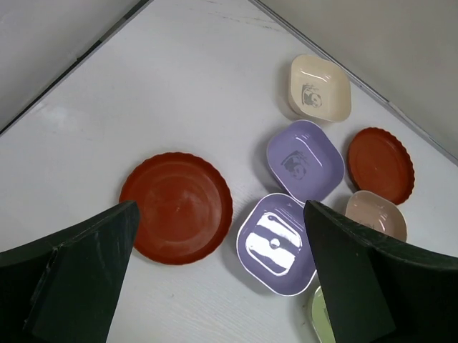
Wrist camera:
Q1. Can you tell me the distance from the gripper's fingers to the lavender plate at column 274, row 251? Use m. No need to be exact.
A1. 0.35 m

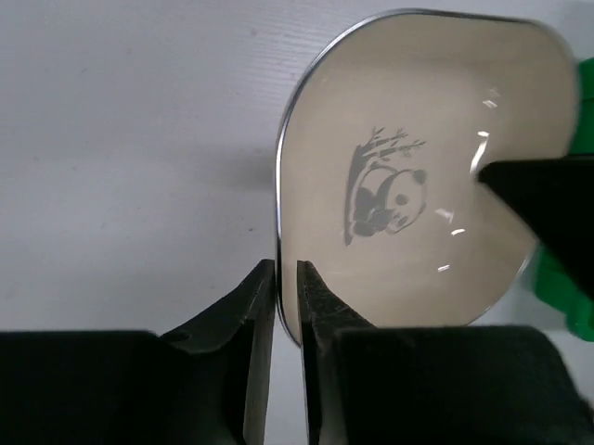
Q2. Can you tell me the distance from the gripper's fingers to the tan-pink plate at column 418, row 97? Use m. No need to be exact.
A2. 0.10 m

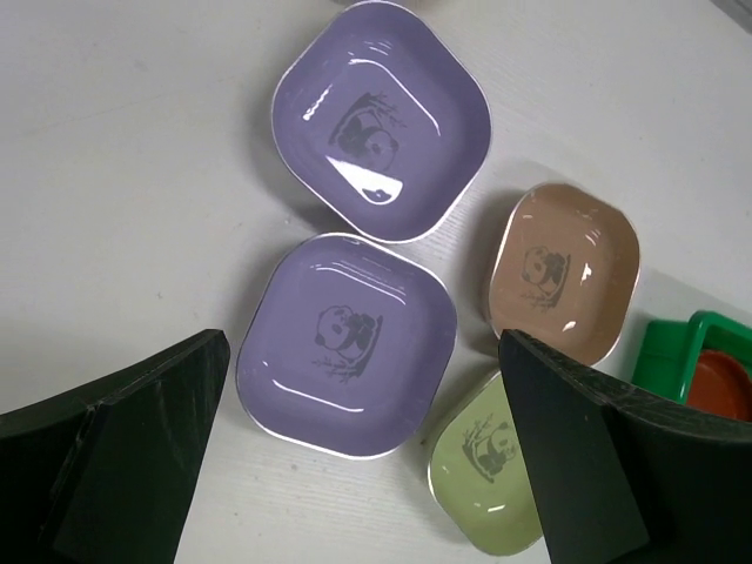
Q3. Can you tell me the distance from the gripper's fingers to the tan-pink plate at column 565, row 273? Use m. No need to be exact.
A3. 0.32 m

